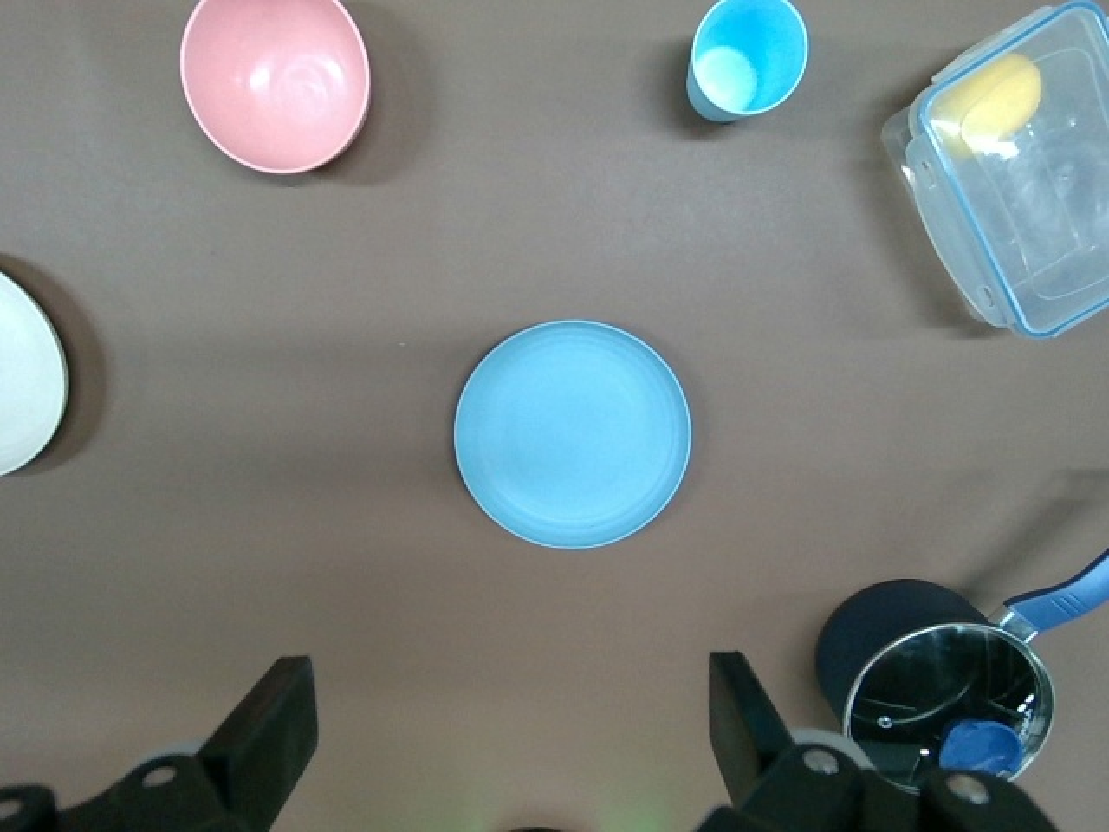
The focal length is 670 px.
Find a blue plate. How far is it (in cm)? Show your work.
Location: (572, 423)
Opposite edges: (454, 435), (690, 435)
Size in the image = 690 − 454 = 236 px
True size ≈ 20.1 cm
Depth = focal length × true size / size in the image = 670 × 20.1 / 236 = 57.1 cm
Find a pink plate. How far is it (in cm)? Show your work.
Location: (274, 70)
Opposite edges: (184, 86), (369, 86)
Size in the image = 369 − 184 = 185 px
True size ≈ 13.4 cm
Depth = focal length × true size / size in the image = 670 × 13.4 / 185 = 48.5 cm
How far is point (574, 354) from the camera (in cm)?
56.9
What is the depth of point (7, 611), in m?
0.636
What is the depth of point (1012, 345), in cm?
56.4
